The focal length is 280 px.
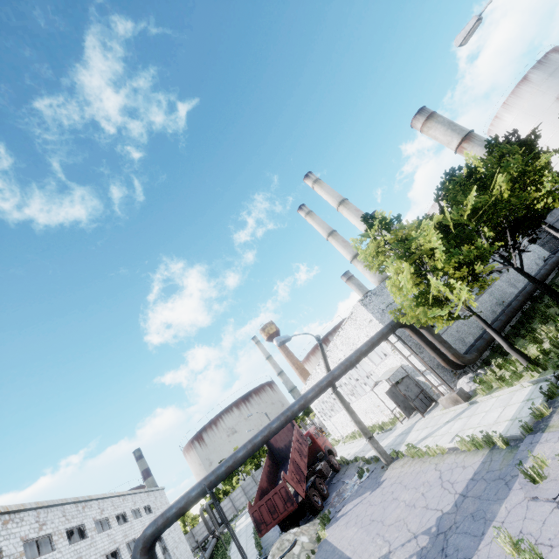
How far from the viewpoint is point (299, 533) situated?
14367 millimetres

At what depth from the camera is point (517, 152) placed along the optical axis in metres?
16.6

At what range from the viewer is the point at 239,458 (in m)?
12.1

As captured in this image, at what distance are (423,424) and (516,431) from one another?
857cm

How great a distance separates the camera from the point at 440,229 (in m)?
15.8

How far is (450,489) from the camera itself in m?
9.03

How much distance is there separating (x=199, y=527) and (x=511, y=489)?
69.3 m

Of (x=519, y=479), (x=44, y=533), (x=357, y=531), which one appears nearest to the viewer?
(x=519, y=479)

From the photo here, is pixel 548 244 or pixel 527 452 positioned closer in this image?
pixel 527 452

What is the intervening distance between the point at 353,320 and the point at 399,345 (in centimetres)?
394

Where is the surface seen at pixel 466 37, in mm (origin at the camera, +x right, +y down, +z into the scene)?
(6488, -8364, 9680)

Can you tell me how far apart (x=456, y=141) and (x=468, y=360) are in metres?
73.6

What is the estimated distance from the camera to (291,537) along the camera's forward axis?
14.1 metres

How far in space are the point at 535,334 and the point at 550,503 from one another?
11.8 metres

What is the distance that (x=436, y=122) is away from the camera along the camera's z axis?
71.1 meters

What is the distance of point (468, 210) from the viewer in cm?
1377

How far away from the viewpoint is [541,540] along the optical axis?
5387mm

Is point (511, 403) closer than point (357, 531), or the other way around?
point (511, 403)

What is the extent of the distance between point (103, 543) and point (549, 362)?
107ft

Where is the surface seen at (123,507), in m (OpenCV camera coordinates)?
(-16.15, 23.66, 28.95)

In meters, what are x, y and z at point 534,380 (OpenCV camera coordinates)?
(9.62, 3.80, 10.52)

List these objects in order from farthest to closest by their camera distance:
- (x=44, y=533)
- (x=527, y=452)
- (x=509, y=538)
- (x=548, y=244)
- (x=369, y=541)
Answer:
(x=548, y=244), (x=44, y=533), (x=369, y=541), (x=527, y=452), (x=509, y=538)

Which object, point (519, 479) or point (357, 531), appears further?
point (357, 531)
